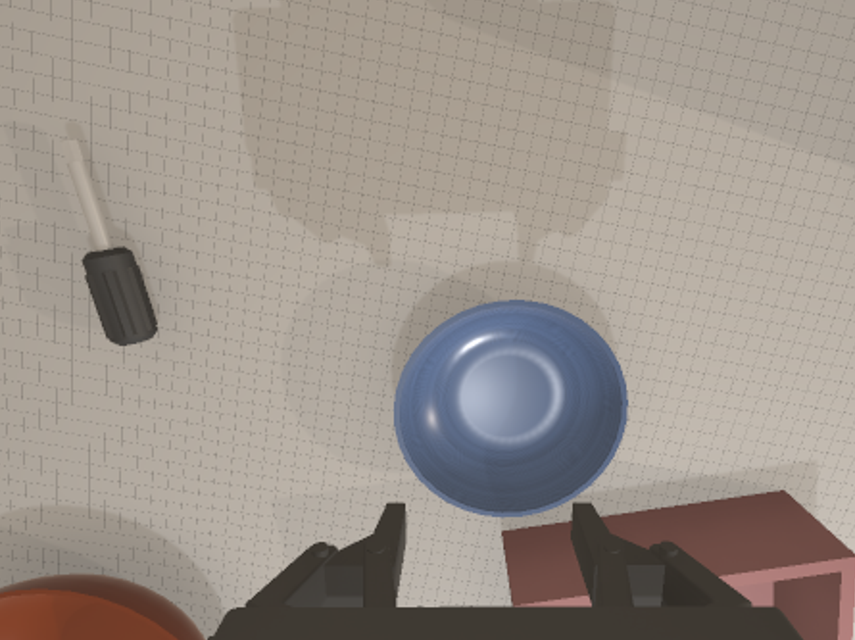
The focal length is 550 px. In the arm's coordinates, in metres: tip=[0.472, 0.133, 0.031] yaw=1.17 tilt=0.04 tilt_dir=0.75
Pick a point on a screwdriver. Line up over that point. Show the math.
Screwdriver: pixel (110, 266)
Where the gripper would land: (469, 379)
Offset right in the picture ≈ -0.170 m
Offset up in the picture ≈ 0.066 m
Picture right, in the arm's axes = (cos(yaw), sin(yaw)) = (cos(1.17), sin(1.17)) = (0.390, 0.921)
Picture up, in the arm's axes = (-sin(yaw), cos(yaw)) = (-0.921, 0.390)
Move = offset right * picture right + offset up * picture up = -0.170 * (0.390, 0.921) + 0.066 * (-0.921, 0.390) = (-0.127, -0.131) m
Goal = tip + move = (0.472, 0.133) + (-0.127, -0.131) = (0.345, 0.002) m
Length of the move = sqrt((-0.127)^2 + (-0.131)^2) = 0.182 m
Lined up before the move (within 0.02 m)? 0.182 >= 0.02, so no
